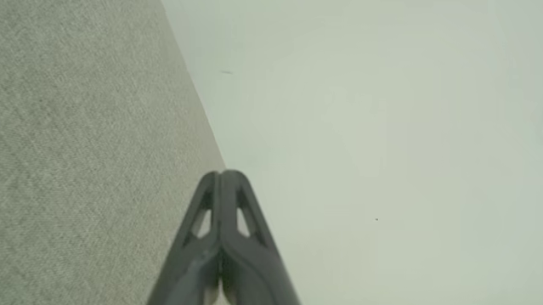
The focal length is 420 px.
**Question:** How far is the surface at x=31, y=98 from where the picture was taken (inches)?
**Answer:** 6.4 in

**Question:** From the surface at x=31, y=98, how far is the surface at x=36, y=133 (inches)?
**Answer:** 0.6 in

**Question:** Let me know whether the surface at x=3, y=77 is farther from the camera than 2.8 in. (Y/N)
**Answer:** Y

